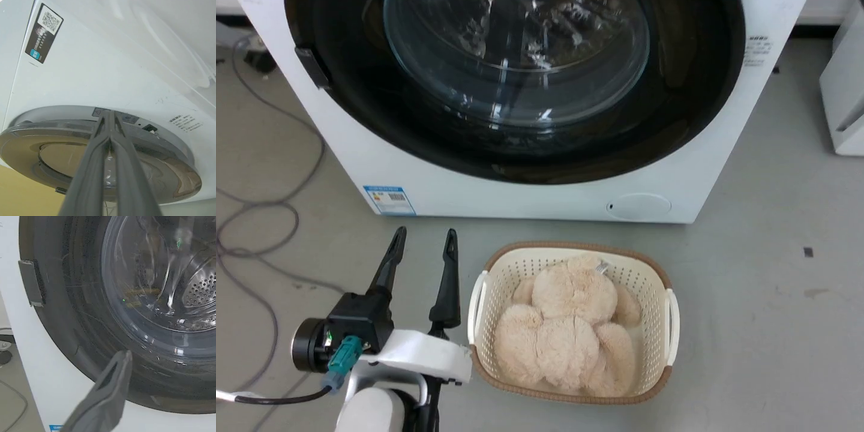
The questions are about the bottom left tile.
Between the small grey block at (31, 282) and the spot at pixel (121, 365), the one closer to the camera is the spot at pixel (121, 365).
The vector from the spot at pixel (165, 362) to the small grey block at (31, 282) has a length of 23.4 cm.
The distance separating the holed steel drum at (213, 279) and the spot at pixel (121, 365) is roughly 35.0 cm.
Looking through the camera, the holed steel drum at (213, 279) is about 38.6 cm away.
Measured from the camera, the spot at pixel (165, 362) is 40.7 cm away.
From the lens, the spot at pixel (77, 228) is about 33.7 cm away.
